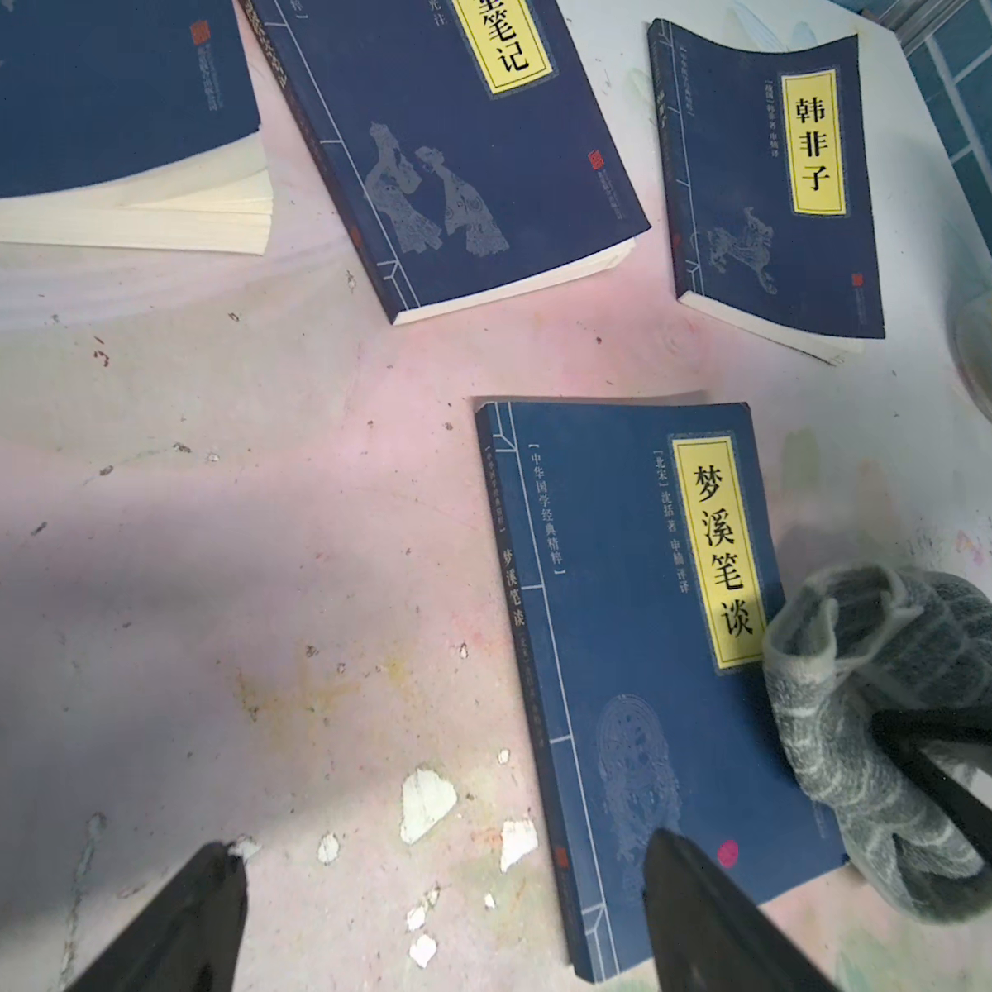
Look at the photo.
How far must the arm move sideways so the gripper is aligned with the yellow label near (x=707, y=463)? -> 11.4cm right or so.
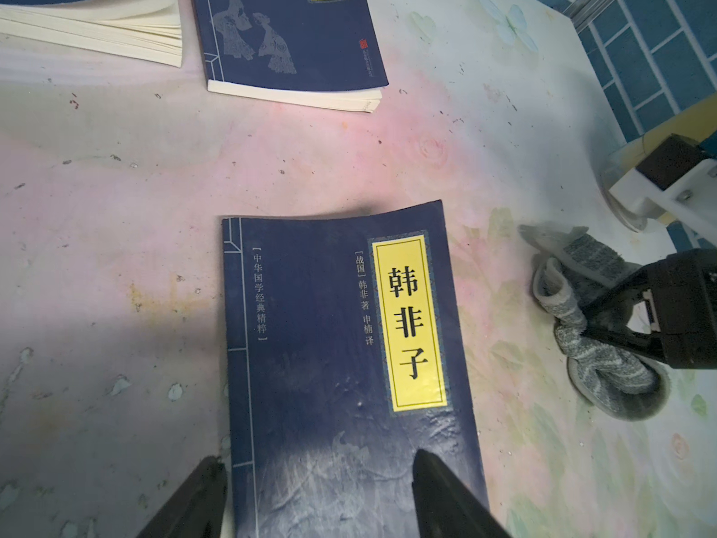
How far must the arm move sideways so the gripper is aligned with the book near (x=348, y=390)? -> 1.5cm right or so.
